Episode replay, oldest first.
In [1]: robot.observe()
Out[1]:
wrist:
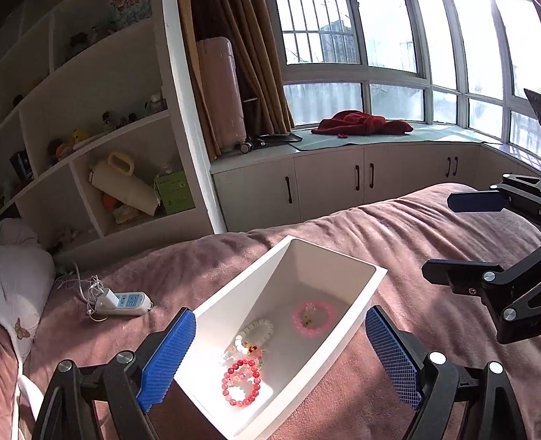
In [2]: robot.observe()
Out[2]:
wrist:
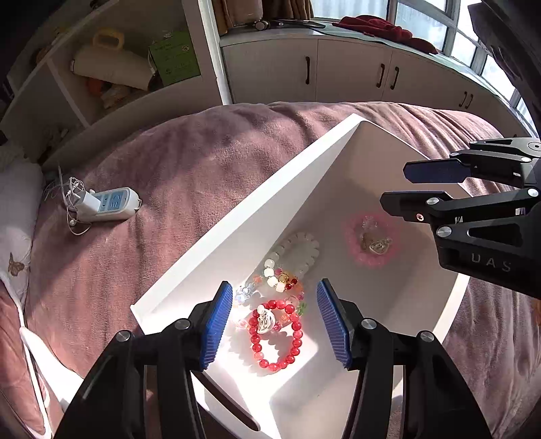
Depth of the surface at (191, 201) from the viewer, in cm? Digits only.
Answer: 27.2
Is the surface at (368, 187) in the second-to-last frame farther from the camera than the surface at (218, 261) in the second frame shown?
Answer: yes
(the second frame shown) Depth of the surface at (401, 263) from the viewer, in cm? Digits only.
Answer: 21.7
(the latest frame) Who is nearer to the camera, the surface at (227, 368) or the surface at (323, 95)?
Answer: surface at (227, 368)
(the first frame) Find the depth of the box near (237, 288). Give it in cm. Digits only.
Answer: 33.5
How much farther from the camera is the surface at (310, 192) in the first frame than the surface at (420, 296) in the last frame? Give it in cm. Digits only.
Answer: 90.2
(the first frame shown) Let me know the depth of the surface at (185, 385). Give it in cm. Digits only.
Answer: 20.5
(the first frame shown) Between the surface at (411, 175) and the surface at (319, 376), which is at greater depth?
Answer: surface at (411, 175)
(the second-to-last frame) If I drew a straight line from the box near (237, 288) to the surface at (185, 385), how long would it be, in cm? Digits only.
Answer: 16.2
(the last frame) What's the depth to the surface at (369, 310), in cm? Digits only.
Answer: 20.1
